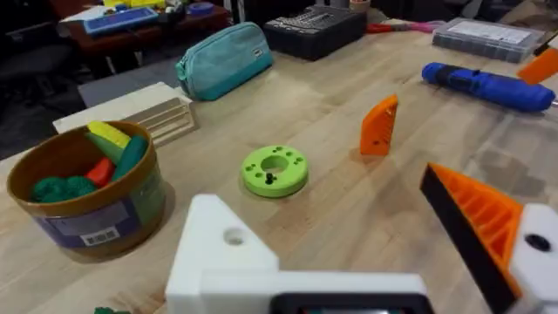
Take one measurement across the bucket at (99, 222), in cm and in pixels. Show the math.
Actual span ≈ 15.4 cm
Edge pixels: (71, 130), (103, 257)
Apparent span = √((103 - 71)² + (257 - 130)²) = 131 px
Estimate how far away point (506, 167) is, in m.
0.423
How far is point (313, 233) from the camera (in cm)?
35.7
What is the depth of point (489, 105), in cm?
54.0
